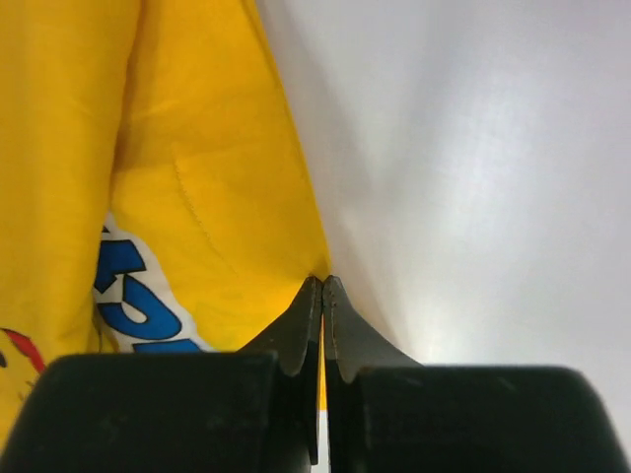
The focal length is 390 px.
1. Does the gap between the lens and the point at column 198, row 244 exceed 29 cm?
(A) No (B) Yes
A
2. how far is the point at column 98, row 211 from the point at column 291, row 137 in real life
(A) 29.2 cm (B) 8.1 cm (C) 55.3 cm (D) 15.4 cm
B
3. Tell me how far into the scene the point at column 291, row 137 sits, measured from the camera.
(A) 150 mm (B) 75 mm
A
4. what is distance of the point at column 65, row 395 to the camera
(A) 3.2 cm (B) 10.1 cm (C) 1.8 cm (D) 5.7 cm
A
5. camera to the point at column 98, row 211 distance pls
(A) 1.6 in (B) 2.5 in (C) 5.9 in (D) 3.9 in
C
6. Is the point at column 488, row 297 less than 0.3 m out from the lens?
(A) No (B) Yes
B
